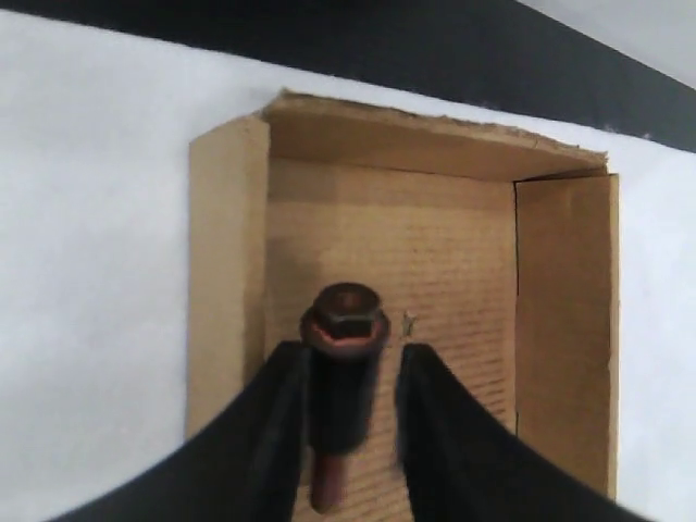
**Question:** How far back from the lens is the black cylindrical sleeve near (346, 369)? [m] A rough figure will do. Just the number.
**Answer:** 0.10

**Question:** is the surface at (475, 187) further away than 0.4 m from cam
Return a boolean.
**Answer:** false

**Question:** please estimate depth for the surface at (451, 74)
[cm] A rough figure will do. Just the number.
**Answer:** 22

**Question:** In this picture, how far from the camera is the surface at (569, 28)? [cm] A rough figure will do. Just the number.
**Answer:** 27

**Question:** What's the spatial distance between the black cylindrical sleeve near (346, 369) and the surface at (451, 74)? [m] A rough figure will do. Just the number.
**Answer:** 0.15

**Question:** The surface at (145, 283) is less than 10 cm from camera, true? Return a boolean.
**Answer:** false

